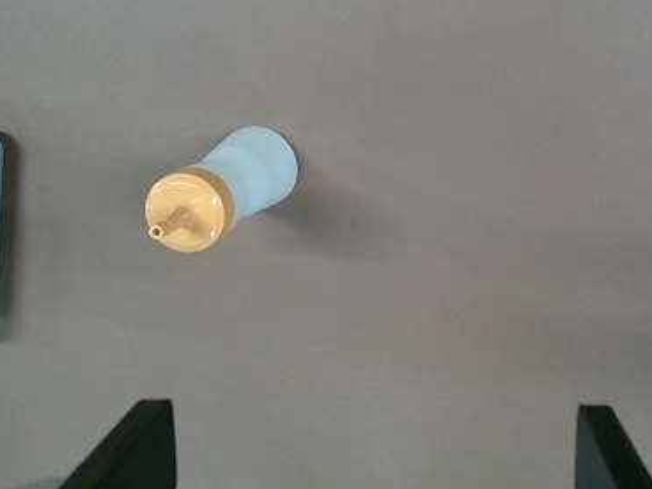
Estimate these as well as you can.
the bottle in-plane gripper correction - Left 11.3 cm / up 2.0 cm.
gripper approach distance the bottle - 33.9 cm.
